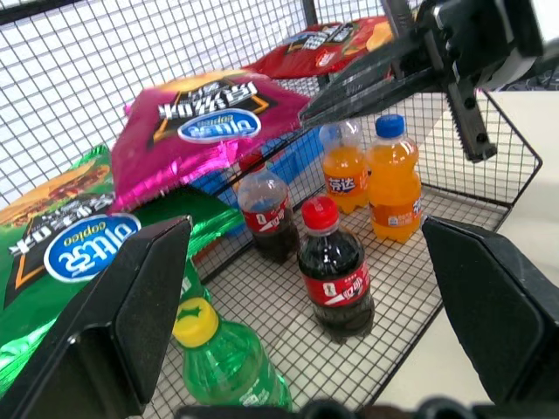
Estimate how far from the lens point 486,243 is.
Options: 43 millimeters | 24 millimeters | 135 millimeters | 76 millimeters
76 millimeters
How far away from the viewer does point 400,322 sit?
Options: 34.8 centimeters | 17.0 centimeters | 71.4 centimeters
34.8 centimeters
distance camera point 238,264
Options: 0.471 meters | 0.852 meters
0.471 meters
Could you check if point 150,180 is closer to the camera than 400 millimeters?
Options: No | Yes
Yes
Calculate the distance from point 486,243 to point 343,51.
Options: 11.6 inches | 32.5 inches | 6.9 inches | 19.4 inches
11.6 inches
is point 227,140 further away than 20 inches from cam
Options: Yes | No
No
